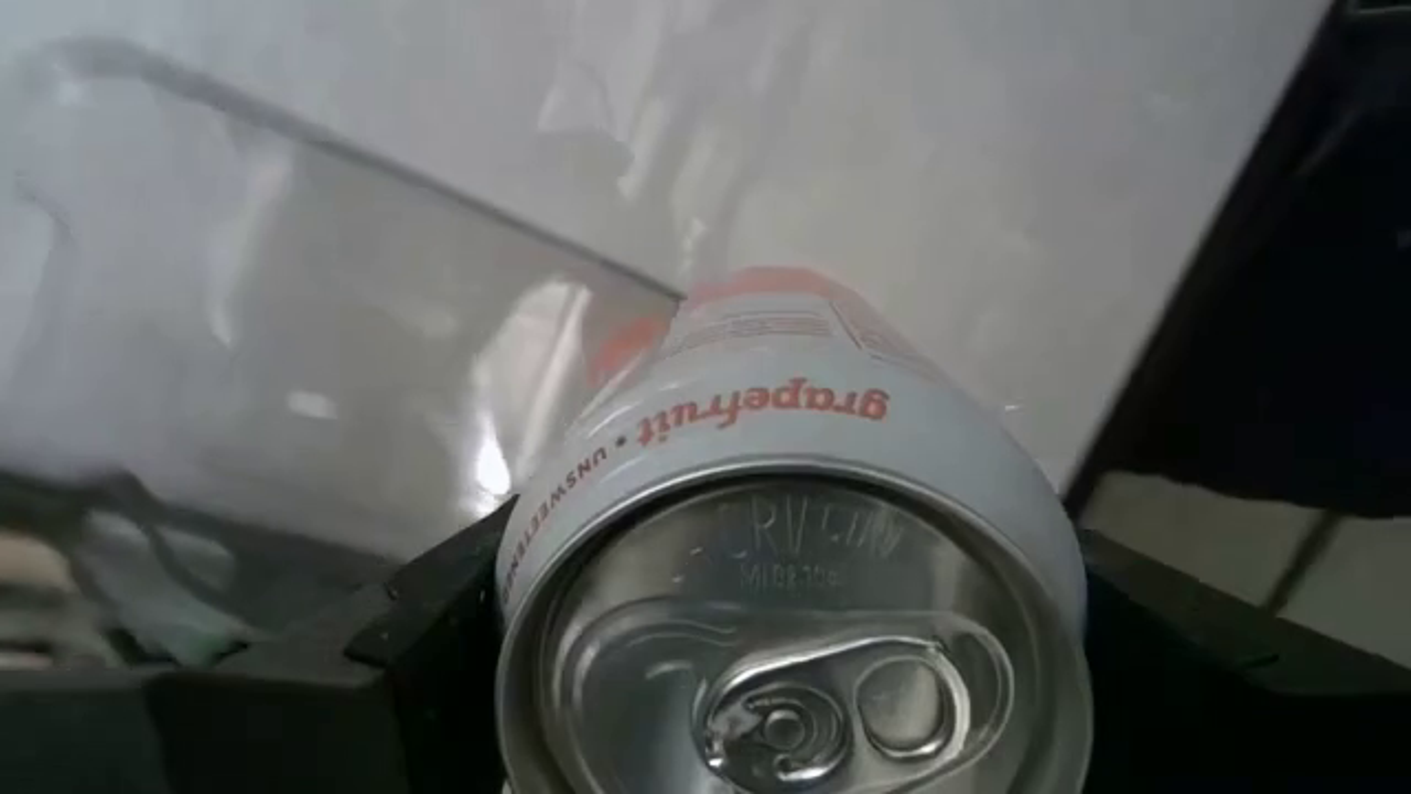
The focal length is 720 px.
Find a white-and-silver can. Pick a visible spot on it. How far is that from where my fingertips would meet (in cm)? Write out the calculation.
Where the fingertips would meet: pixel (777, 528), depth: about 11.0 cm
White-and-silver can: pixel (790, 565), depth: about 7.2 cm
Ahead = object depth - fingertip depth = 7.2 - 11.0 = -3.8 cm
Right of the fingertips: about -0.2 cm
Down from the fingertips: about -0.3 cm
Distance = sqrt(ahead^2 + right^2 + down^2) = sqrt((-3.8)^2 + (-0.2)^2 + (-0.3)^2) = 3.8 cm
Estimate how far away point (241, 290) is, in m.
0.29
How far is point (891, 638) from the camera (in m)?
0.07
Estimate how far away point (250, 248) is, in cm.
28.8
